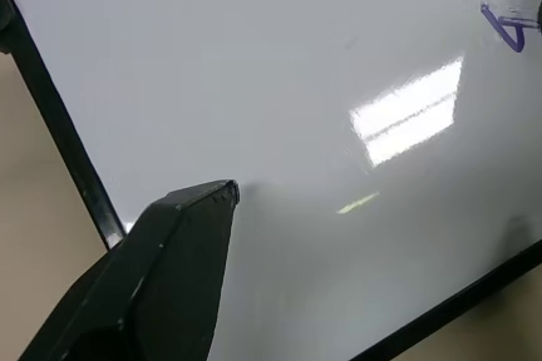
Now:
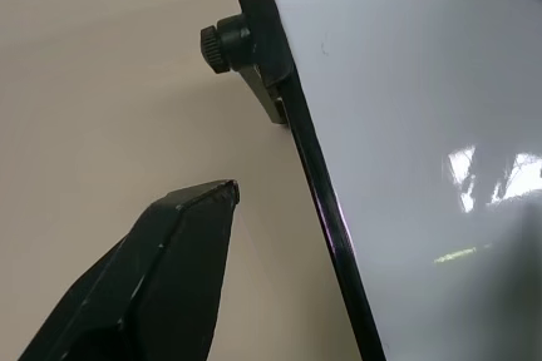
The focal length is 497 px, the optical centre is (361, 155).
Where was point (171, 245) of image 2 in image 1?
on the gripper
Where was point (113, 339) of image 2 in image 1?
on the gripper
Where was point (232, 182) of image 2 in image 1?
on the gripper
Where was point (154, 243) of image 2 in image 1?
on the gripper
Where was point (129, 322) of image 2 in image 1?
on the gripper
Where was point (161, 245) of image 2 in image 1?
on the gripper
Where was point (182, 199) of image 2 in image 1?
on the gripper
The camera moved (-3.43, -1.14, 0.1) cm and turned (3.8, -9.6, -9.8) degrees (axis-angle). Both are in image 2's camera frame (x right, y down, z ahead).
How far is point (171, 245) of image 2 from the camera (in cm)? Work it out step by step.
In image 1: it moves with the camera, so can't triangulate
Depth ≈ 7.0 cm
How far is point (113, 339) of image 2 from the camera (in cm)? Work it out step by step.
In image 1: it moves with the camera, so can't triangulate
Depth ≈ 6.0 cm
